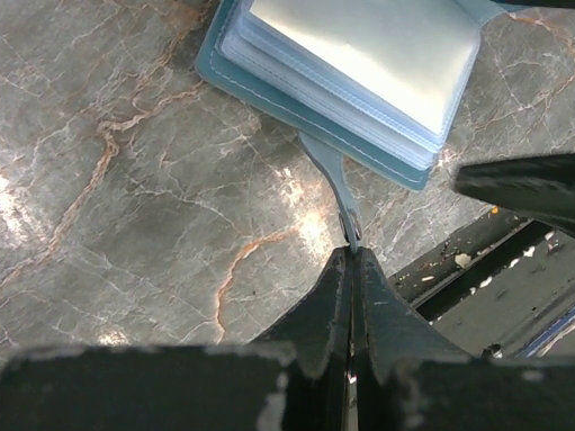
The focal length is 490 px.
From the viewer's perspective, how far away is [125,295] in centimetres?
18.7

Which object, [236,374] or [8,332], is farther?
[8,332]

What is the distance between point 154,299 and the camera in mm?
191

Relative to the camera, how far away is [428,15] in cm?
17.0

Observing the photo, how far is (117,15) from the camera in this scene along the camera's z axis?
0.539 feet

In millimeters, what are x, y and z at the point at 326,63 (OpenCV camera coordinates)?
(13, -50, 160)

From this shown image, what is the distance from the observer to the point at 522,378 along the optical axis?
0.031 m

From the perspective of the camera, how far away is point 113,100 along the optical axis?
6.70 inches

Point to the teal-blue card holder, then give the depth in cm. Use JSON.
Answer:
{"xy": [348, 41], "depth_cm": 16.1}

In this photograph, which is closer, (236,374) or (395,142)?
(236,374)

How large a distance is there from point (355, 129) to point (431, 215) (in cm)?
7.5

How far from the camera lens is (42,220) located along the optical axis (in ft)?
0.565

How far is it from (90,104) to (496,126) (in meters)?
0.178

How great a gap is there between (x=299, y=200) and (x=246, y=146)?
0.031 metres

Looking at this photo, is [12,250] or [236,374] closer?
[236,374]

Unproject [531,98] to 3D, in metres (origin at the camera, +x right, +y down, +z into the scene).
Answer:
(0.125, -0.060, 0.232)

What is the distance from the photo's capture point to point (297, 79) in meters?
0.162

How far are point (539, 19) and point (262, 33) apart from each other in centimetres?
15.4
